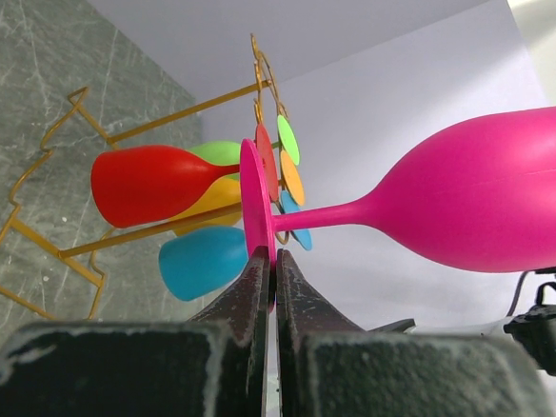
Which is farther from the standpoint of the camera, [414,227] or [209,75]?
[209,75]

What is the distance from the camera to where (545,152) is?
0.151 meters

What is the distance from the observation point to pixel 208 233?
0.442 m

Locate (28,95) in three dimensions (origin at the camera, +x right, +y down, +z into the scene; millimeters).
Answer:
(-368, -166, 543)

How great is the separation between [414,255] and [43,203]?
0.749 metres

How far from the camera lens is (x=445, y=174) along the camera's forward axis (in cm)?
15.9

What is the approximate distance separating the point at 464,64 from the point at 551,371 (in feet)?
2.414

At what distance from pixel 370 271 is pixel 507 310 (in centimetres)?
29.9

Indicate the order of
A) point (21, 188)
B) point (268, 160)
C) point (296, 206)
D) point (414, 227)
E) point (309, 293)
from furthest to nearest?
point (21, 188) > point (296, 206) > point (268, 160) > point (414, 227) > point (309, 293)

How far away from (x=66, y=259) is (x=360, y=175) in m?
0.699

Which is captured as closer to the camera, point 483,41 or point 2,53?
point 2,53

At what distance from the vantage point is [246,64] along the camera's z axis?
39.81 inches

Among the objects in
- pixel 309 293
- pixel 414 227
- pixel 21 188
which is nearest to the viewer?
pixel 309 293

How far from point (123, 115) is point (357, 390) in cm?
81.1

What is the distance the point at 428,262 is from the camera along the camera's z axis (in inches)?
33.85

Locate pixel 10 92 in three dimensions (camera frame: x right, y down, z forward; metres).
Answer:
(-0.374, -0.162, 0.516)

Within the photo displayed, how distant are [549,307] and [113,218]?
0.619m

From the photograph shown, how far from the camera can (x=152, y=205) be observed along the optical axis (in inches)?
14.27

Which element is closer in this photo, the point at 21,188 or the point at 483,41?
the point at 21,188

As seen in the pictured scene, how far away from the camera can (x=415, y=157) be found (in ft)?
0.565

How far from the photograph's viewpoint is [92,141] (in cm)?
64.5

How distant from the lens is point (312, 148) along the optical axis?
3.333 ft

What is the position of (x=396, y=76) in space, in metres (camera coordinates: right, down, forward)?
(0.315, -0.350, 0.984)
